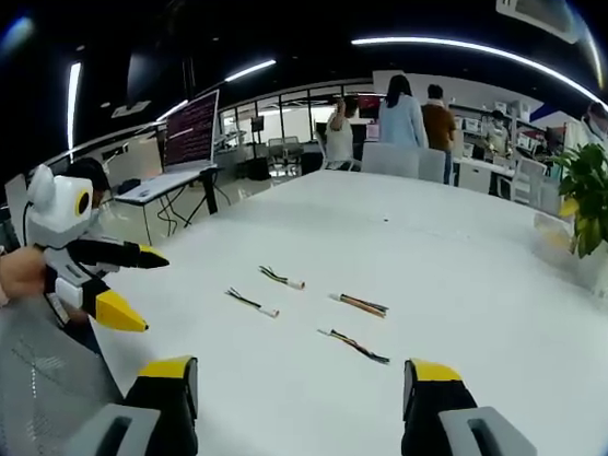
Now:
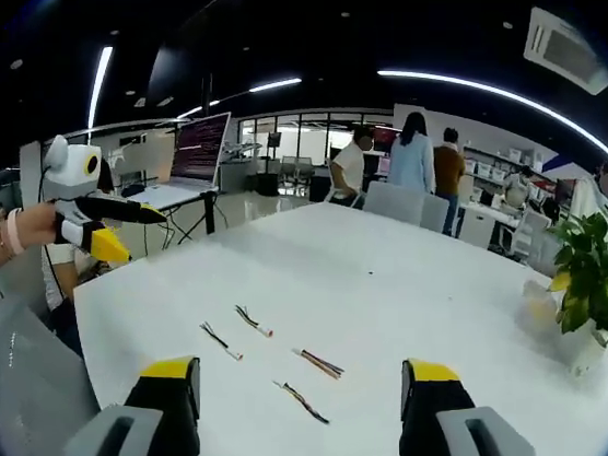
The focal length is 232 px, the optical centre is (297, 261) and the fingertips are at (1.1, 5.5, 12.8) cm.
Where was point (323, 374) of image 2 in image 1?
[367, 314]
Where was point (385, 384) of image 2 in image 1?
[431, 315]
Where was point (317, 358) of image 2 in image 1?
[358, 300]
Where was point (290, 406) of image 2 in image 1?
[341, 350]
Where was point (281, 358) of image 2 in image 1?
[319, 306]
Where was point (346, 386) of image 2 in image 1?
[394, 322]
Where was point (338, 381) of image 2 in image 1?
[384, 318]
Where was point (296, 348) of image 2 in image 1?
[334, 294]
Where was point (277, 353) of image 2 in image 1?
[314, 303]
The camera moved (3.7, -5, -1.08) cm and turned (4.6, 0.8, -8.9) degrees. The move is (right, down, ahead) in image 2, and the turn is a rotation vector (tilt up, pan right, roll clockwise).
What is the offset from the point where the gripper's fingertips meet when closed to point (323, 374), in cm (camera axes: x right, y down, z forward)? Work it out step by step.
Match in image 1: (367, 314)
Lens distortion: small
Without the rotation = (367, 314) rotated by (-4.6, -0.8, 8.9) degrees = (354, 344)
Parallax in x = 354 − 323 = 31 px
Pixels from centre = 354 − 297 = 57 px
Depth = (focal length × move right − pixels from centre × move ahead) / parallax = (232 × 3.7 − 57 × (-1.08)) / 31 = (858.4 − (-61.56)) / 31 = 919.96 / 31 = 29.7 cm
Right of the camera ≈ 3.7 cm
Down from the camera ≈ 15.9 cm
Offset = (right, down, depth) − fingertips = (3.7, 15.9, 29.7) − (1.1, 5.5, 12.8) = (2.6, 10.4, 16.9) cm
If I closed now, would that point be between the fingertips? no
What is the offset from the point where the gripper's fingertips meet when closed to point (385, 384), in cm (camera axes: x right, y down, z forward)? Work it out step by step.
Match in image 1: (431, 315)
Lens distortion: too large to triangulate
Depth by eye ≈ 27.0 cm
Right of the camera ≈ 12.2 cm
Down from the camera ≈ 16.9 cm
Offset = (right, down, depth) − fingertips = (12.2, 16.9, 27.0) − (1.1, 5.5, 12.8) = (11.1, 11.4, 14.2) cm
If I closed now, would that point be between the fingertips? no
